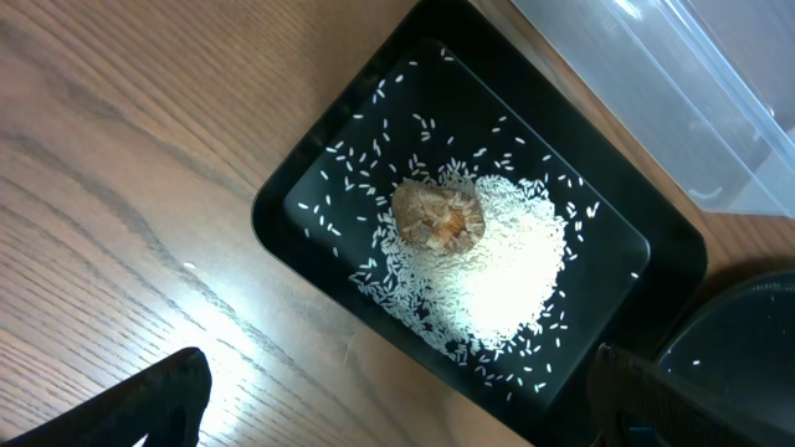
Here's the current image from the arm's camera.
Operator check: the shallow black tray near <465, 91> left or right of TCP? Answer in a sentence.
=> Relative to my fingers, the shallow black tray near <465, 91> is on my right.
Determine if the end effector, advanced 30 centimetres along its pointing direction, would still be short of the shallow black tray near <465, 91>.
=> no
From the hand camera, give the shallow black tray near <465, 91>'s vertical offset from the gripper centerline. Answer in a sentence.
=> For the arm to point straight at the shallow black tray near <465, 91>, its up/down shift in the gripper's own frame is 3.2 centimetres up.
